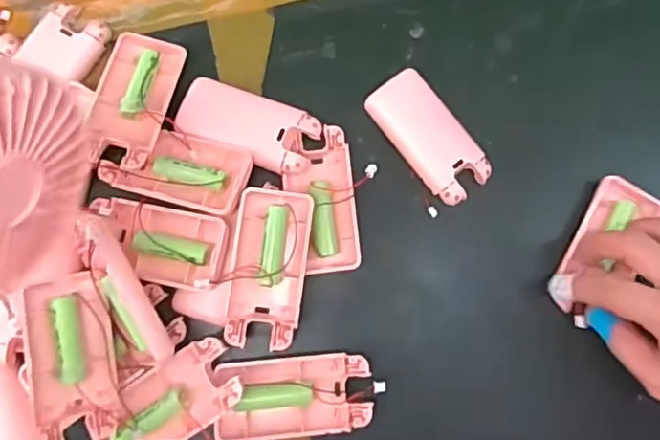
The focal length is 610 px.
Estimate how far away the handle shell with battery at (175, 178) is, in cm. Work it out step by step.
Edge pixels: (100, 162), (240, 198)
True span ≈ 9.3 cm
Span in pixels = √((240 − 100)² + (198 − 162)²) = 145 px
Distance from the camera = focal length × true span ÷ span in pixels = 610 × 9.3 ÷ 145 = 39.1 cm
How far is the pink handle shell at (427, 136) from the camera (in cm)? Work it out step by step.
Edge pixels: (376, 88), (466, 199)
True span ≈ 9.9 cm
Span in pixels = √((466 − 376)² + (199 − 88)²) = 143 px
Distance from the camera = focal length × true span ÷ span in pixels = 610 × 9.9 ÷ 143 = 42.2 cm
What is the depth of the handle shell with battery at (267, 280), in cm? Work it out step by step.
Edge pixels: (263, 188), (242, 348)
True span ≈ 10.1 cm
Span in pixels = √((263 − 242)² + (348 − 188)²) = 161 px
Distance from the camera = focal length × true span ÷ span in pixels = 610 × 10.1 ÷ 161 = 38.3 cm
